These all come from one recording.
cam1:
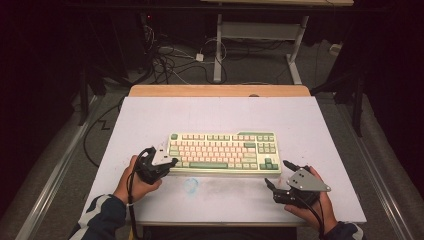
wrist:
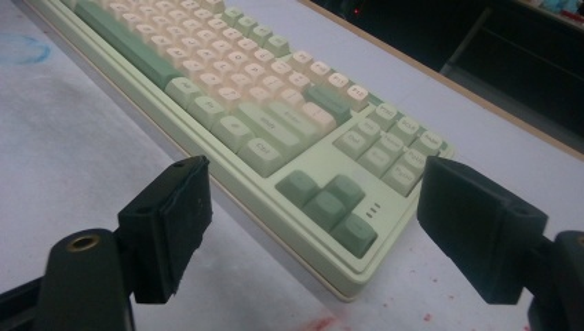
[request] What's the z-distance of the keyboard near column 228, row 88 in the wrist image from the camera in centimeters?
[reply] 20.2 cm
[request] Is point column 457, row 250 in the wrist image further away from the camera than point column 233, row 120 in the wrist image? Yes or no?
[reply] no
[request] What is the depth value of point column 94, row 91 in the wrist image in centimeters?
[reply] 20.7 cm
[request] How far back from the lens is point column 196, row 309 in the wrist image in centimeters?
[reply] 13.1 cm
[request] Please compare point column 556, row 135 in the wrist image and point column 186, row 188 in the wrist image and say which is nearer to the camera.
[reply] point column 186, row 188 in the wrist image
